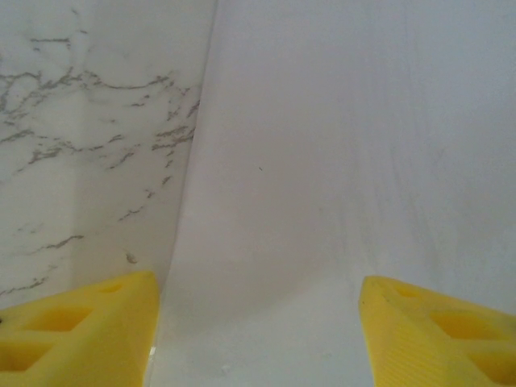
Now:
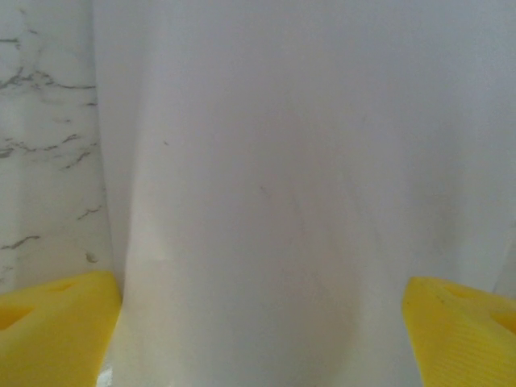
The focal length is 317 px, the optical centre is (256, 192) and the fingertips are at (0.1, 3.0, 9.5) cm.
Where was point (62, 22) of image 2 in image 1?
[111, 22]
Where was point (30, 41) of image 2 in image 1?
[80, 41]
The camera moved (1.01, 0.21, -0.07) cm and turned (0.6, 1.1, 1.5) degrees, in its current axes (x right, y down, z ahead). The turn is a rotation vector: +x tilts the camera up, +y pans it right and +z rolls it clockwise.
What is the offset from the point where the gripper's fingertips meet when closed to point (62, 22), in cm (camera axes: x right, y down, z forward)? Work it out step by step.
Match in image 1: (111, 22)
Lens distortion: small
With the camera's turn undone = (111, 22) rotated by (-0.6, -1.1, -1.5) degrees = (100, 29)
Shift in x = 100 − 62 = 38 px
Pixels from centre = 100 − 256 = -156 px
Depth = (focal length × move right − pixels from centre × move ahead) / shift = (317 × 1.01 − (-156) × (-0.07)) / 38 = (320.17 − 10.92) / 38 = 309.25 / 38 = 8.1 cm
Right of the camera = (x − centre x) × depth / focal length = (62 − 256) × 8.1 / 317 = -5.0 cm
Down from the camera = (y − centre y) × depth / focal length = (22 − 192) × 8.1 / 317 = -4.3 cm
Offset = (right, down, depth) − fingertips = (-5.0, -4.3, 8.1) − (0.1, 3.0, 9.5) = (-5.1, -7.3, -1.4) cm
Between the fingers? no
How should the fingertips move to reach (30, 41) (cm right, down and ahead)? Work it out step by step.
Match in image 1: (80, 41)
Lens distortion: small
With the camera's turn undone = (80, 41) rotated by (-0.6, -1.1, -1.5) degrees = (69, 48)
Shift in x = 69 − 30 = 39 px
Pixels from centre = 69 − 256 = -187 px
Depth = (focal length × move right − pixels from centre × move ahead) / shift = (317 × 1.01 − (-187) × (-0.07)) / 39 = (320.17 − 13.09) / 39 = 307.08 / 39 = 7.9 cm
Right of the camera = (x − centre x) × depth / focal length = (30 − 256) × 7.9 / 317 = -5.6 cm
Down from the camera = (y − centre y) × depth / focal length = (41 − 192) × 7.9 / 317 = -3.8 cm
Offset = (right, down, depth) − fingertips = (-5.6, -3.8, 7.9) − (0.1, 3.0, 9.5) = (-5.7, -6.8, -1.6) cm
Between the fingers? no
